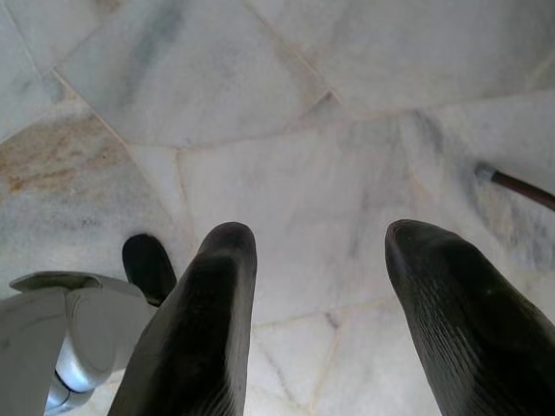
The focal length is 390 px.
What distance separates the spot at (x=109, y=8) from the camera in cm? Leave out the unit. 65.8
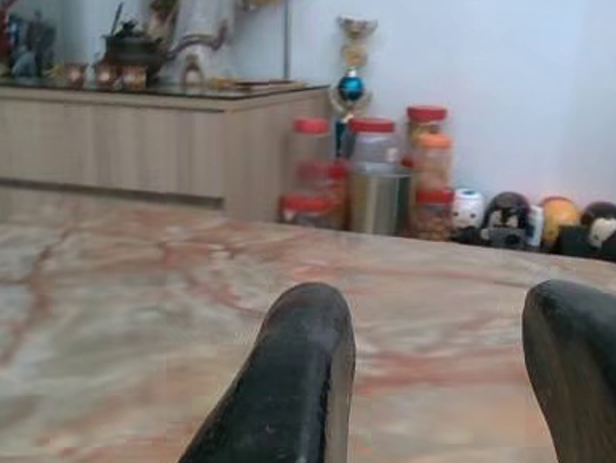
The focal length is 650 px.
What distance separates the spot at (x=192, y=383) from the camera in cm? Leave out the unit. 50.0
